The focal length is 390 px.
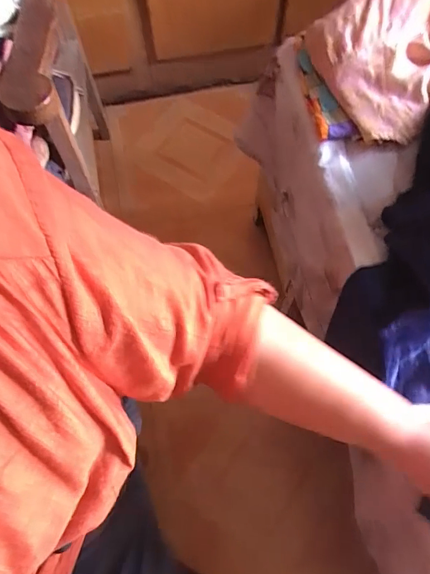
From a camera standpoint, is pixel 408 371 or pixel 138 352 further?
pixel 408 371

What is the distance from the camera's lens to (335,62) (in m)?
0.650

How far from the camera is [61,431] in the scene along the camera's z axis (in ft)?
0.775

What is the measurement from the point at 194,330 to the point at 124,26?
102.8cm

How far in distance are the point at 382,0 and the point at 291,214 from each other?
323 mm

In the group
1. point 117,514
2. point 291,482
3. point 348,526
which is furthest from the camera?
point 291,482

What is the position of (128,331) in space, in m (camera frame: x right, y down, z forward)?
(-0.056, 0.031, 0.248)

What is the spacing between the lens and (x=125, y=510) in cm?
45.0

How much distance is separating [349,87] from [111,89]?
31.49 inches

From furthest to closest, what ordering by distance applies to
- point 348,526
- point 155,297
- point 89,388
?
point 348,526
point 155,297
point 89,388

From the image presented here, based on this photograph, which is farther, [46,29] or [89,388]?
[46,29]

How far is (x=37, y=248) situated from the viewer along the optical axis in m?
0.190

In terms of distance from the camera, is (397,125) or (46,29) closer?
(46,29)

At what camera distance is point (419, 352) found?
0.463 metres

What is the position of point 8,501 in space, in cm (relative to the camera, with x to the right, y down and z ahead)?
(-13.9, 14.5, 23.9)

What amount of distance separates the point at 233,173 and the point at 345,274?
58.2cm

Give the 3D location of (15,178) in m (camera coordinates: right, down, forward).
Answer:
(-0.090, -0.046, 0.187)

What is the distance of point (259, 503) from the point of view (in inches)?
33.77

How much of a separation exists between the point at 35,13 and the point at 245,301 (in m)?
0.523

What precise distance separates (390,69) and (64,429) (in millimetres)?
660

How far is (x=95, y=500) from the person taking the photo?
348 millimetres

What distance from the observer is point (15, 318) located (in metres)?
0.191

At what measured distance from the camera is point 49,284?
0.653 feet
